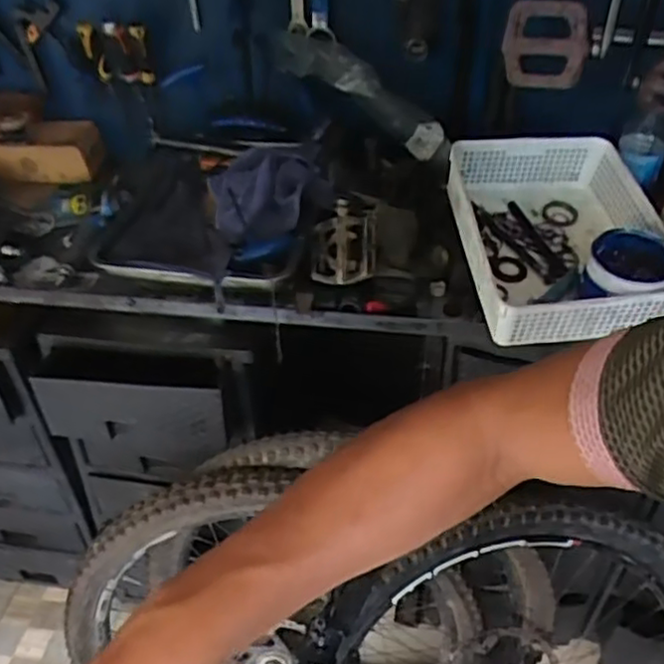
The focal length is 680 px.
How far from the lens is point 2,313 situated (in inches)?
42.74

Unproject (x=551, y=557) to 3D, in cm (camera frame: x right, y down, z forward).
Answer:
(33.5, 34.5, 103.6)

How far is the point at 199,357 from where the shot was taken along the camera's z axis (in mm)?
1076

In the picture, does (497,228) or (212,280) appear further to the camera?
(497,228)

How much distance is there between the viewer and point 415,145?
46.28 inches

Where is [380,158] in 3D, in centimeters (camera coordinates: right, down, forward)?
(8.6, -30.8, 120.1)

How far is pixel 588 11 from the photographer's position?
0.753m

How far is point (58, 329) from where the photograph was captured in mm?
1095

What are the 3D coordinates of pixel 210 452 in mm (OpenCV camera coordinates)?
(-197, 195, 1094)

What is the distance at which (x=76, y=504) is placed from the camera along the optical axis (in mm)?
1342

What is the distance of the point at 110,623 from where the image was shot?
1093mm

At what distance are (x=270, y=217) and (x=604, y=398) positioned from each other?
0.730 meters

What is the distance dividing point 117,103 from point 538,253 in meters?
0.788

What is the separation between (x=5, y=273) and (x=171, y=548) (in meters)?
0.515

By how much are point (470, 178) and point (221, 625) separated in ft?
2.727

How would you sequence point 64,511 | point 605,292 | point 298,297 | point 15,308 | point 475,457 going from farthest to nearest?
point 64,511
point 15,308
point 298,297
point 605,292
point 475,457

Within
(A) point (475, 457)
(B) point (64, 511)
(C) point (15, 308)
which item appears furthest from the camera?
(B) point (64, 511)

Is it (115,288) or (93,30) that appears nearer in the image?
(115,288)

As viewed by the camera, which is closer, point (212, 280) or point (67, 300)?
point (212, 280)

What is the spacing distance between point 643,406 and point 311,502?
188mm

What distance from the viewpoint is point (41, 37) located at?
117.7cm

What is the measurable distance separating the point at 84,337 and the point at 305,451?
0.407 meters

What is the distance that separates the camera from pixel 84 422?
111.2 centimetres
